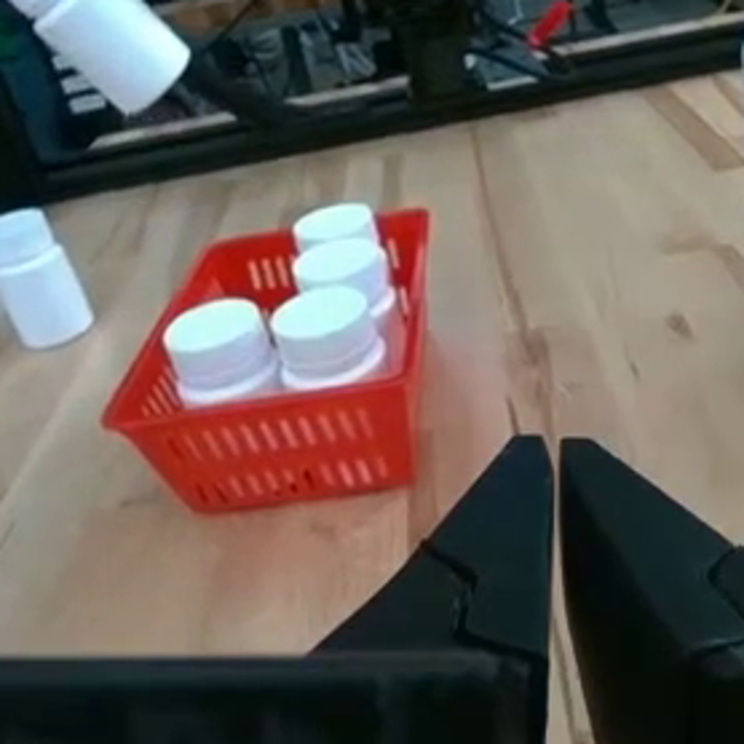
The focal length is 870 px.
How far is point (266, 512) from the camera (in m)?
0.339
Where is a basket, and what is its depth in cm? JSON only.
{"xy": [317, 445], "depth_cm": 31.6}
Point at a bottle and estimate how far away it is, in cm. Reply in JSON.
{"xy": [30, 271], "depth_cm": 47.3}
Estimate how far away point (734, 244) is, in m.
0.455
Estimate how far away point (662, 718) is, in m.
0.067
